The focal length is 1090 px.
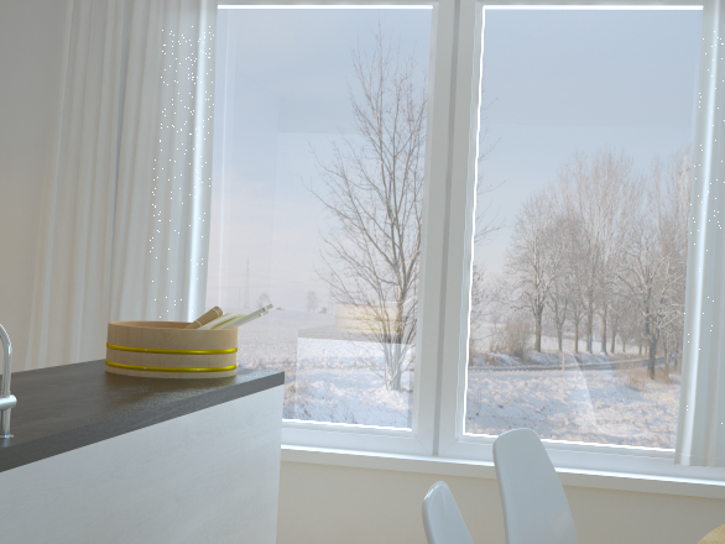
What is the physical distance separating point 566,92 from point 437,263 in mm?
858

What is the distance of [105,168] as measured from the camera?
4591 millimetres

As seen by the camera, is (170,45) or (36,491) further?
(170,45)

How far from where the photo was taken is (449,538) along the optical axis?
2.00 meters

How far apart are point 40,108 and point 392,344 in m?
1.83

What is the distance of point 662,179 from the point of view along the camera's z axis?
4.25 m

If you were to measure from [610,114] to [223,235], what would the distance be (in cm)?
168

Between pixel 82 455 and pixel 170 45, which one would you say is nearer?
pixel 82 455

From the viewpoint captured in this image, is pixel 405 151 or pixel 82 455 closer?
pixel 82 455

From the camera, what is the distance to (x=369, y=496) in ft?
14.4

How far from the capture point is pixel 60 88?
463cm

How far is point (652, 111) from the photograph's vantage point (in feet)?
14.0

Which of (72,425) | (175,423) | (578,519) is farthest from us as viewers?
(578,519)

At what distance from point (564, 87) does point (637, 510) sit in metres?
1.67

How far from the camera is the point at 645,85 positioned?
4.27 m

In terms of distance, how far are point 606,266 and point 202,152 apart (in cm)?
171

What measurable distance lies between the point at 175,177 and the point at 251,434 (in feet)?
5.51

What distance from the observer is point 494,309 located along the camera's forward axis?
439 centimetres

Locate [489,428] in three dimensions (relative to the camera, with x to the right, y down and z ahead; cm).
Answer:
(51, 63, 439)

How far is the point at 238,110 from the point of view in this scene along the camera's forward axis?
4635mm

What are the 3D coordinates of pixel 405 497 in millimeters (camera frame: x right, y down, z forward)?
(170, 895, 4367)

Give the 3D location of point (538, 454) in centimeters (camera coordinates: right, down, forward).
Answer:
(45, 46, 278)

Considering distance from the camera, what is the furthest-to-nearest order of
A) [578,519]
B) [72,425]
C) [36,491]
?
[578,519]
[72,425]
[36,491]
